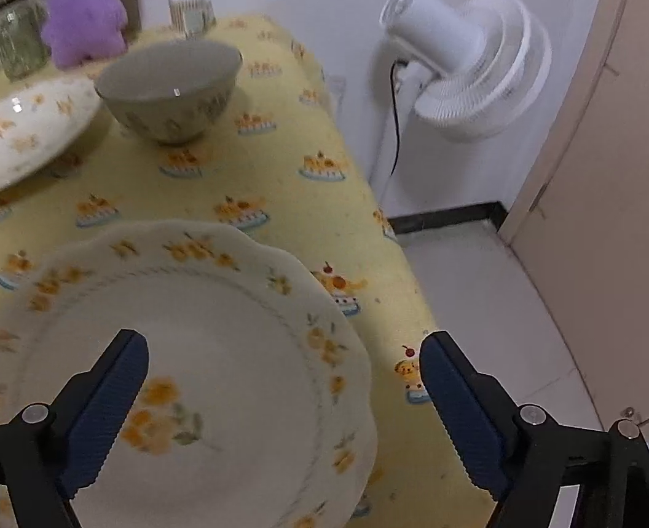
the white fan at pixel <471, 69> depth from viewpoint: 50.0 cm.
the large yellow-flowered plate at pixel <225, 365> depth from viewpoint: 18.9 cm.
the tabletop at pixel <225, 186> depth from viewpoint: 27.7 cm.
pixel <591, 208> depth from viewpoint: 84.7 cm.
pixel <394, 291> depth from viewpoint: 23.5 cm.
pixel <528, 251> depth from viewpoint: 114.6 cm.
